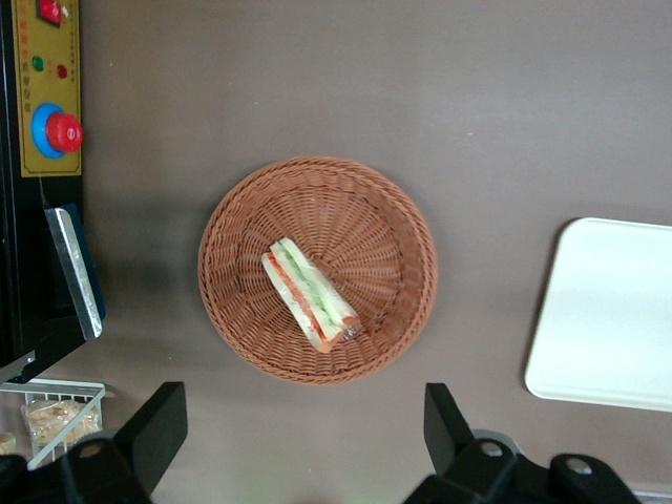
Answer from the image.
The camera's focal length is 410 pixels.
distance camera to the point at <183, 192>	20.9 inches.
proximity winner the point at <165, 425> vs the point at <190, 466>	The point at <165, 425>.
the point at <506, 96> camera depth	19.4 inches.
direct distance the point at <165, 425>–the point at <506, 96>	20.1 inches.
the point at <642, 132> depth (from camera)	19.7 inches.
